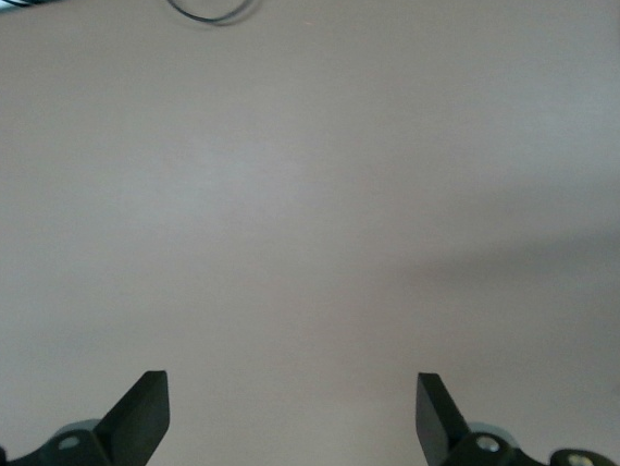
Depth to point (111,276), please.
I'd estimate 66.0 centimeters.
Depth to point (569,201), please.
I'd estimate 57.1 centimeters.
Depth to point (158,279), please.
I'd estimate 65.2 centimeters.
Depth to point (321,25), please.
I'd estimate 58.7 centimeters.
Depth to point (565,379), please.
I'd estimate 59.6 centimeters.
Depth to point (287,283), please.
I'd estimate 62.8 centimeters.
